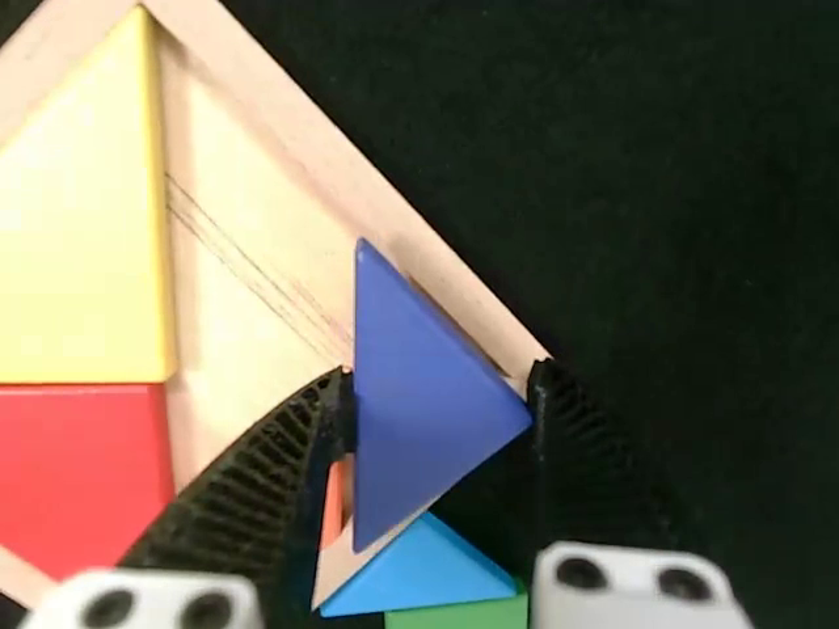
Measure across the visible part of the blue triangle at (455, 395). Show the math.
True size: about 3.3 cm
Opposite edges: (355, 395), (517, 395)
Apparent size = 517 - 355 = 162 px
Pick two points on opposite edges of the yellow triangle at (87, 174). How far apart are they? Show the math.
True size: about 6.1 cm
Opposite edges: (87, 58), (87, 381)
Apparent size = 381 - 58 = 323 px
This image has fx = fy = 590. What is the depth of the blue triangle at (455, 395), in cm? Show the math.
Depth = focal length * true size / apparent size = 590 * 3.3 / 162 = 12.0 cm
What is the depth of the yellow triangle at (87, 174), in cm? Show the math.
Depth = focal length * true size / apparent size = 590 * 6.1 / 323 = 11.1 cm
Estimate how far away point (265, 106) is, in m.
0.114
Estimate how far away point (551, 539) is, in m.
0.083
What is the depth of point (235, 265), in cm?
12.4
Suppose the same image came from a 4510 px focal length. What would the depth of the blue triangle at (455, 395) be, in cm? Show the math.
Depth = focal length * true size / apparent size = 4510 * 3.3 / 162 = 91.9 cm
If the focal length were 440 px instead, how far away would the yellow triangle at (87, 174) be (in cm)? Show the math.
Depth = focal length * true size / apparent size = 440 * 6.1 / 323 = 8.3 cm
